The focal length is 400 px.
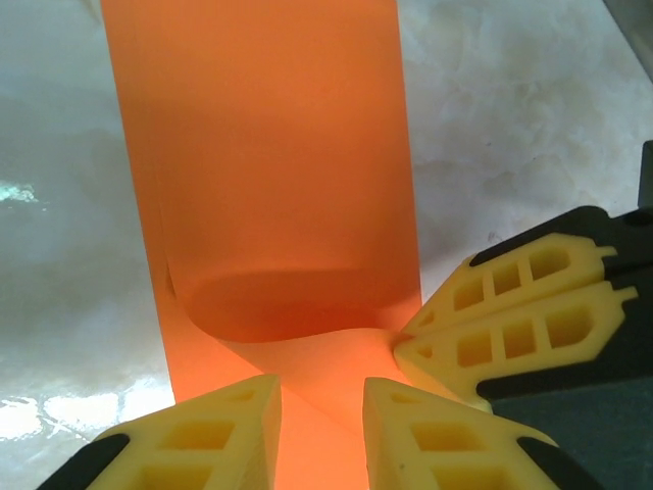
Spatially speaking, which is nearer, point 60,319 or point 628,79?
point 60,319

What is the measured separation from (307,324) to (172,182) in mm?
67

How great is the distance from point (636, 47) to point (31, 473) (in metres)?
0.322

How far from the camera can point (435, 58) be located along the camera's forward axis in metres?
0.156

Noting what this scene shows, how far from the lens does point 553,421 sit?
3.49 inches

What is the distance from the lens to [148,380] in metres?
0.125

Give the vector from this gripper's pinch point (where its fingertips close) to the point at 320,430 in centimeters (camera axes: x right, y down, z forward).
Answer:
(0.0, 3.7, 6.2)

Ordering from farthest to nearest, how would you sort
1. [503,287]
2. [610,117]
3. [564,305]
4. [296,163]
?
1. [610,117]
2. [296,163]
3. [503,287]
4. [564,305]

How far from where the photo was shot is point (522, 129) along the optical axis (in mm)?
183

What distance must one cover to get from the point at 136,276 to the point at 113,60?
0.199 ft

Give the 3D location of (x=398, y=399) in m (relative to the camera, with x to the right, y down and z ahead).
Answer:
(0.016, 0.030, 0.079)

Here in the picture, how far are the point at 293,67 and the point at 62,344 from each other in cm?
10.9

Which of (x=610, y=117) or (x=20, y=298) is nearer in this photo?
(x=20, y=298)

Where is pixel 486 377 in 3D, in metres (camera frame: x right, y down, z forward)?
(0.039, 0.031, 0.095)

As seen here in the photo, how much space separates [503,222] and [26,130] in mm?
182

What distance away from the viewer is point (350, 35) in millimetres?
139

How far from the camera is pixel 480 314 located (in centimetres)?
11.2

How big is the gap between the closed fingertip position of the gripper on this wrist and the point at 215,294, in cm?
5.4

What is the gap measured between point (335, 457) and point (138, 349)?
3.55 inches

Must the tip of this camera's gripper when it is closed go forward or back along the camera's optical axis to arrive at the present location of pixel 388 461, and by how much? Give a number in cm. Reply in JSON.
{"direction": "back", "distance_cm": 2.8}

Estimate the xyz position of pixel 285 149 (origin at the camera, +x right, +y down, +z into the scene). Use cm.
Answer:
(-1.2, -3.3, 13.4)

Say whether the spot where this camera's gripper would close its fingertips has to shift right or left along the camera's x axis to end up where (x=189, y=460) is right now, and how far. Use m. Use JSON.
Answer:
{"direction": "left", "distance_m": 0.020}

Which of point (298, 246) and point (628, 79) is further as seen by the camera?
point (628, 79)

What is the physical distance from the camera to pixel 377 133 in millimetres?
149

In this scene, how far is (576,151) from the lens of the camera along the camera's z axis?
0.203m

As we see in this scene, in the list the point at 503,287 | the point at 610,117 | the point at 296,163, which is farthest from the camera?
the point at 610,117

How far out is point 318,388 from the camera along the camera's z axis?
15.0 cm
